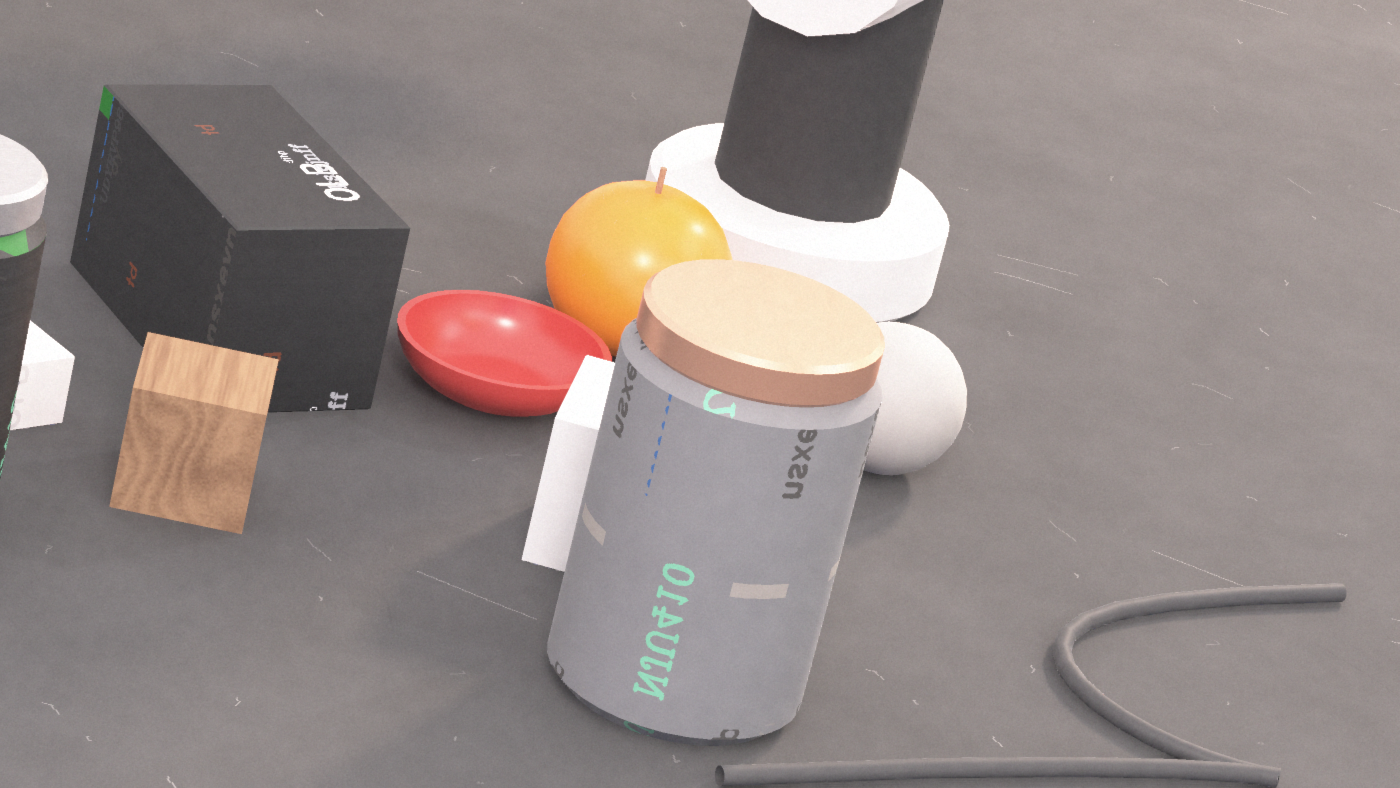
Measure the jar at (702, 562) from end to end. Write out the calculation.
Physical size ≈ 15.8 cm
Endpoints: (659, 738), (776, 268)
Size in the image = √((776 − 659)² + (738 − 268)²) = 484 px
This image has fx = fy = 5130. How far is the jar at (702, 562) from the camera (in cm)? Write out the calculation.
Depth = focal length × physical size ÷ size in the image = 5130 × 15.8 ÷ 484 = 167.5 cm
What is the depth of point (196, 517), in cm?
173.4
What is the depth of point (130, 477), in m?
1.73
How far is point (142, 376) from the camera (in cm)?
172.3
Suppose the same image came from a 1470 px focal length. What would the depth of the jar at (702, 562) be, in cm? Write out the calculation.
Depth = focal length × physical size ÷ size in the image = 1470 × 15.8 ÷ 484 = 48.0 cm
